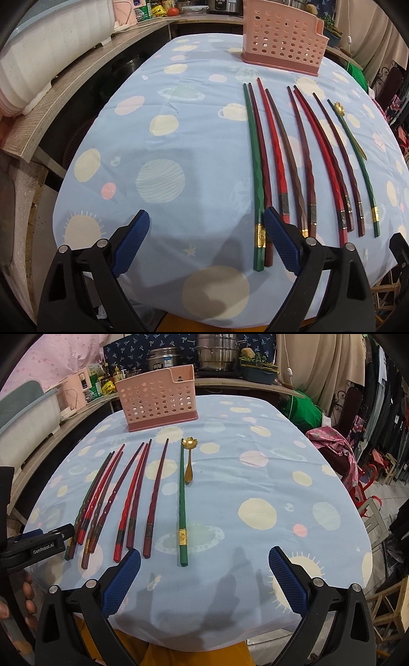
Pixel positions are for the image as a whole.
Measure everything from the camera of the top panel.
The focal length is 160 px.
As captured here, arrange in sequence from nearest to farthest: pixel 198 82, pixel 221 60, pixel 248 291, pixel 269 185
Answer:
pixel 248 291, pixel 269 185, pixel 198 82, pixel 221 60

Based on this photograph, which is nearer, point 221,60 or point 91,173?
point 91,173

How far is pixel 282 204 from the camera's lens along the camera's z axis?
0.121 meters

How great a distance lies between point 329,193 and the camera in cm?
12.4

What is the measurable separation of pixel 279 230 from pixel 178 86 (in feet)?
0.738

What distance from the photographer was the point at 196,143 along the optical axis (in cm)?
16.0

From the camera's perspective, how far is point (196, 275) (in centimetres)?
9.9

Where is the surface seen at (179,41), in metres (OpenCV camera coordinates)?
(-0.078, -0.385, 0.370)

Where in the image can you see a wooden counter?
[64,84]

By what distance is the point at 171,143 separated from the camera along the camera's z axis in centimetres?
16.1

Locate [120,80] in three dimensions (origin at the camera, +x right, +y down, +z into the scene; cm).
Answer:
(-32.5, -32.5, 47.6)

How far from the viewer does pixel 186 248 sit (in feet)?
0.364

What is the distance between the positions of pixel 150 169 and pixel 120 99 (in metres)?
0.155

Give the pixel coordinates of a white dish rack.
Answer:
[51,38]

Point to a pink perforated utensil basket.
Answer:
(281, 38)

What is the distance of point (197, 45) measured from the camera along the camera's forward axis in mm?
329

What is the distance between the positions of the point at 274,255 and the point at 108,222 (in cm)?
14.9

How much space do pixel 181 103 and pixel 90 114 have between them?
0.549 m

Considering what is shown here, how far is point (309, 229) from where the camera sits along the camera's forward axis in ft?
0.355

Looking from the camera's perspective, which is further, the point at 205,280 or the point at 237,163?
the point at 237,163

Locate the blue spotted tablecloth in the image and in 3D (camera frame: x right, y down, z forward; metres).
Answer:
(158, 127), at (-0.054, -0.044, 0.174)
